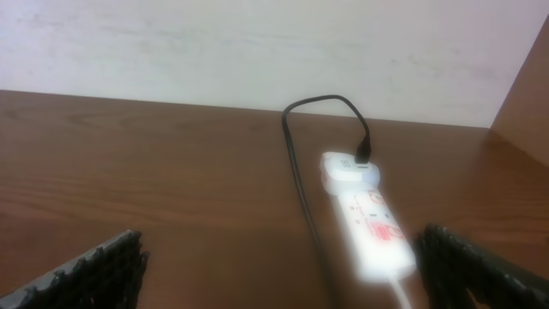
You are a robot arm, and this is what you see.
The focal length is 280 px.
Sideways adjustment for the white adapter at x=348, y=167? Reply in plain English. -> Roughly 3.8 inches to the right for the white adapter at x=348, y=167.
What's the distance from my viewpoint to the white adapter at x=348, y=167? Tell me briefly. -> Depth: 14.0 inches.
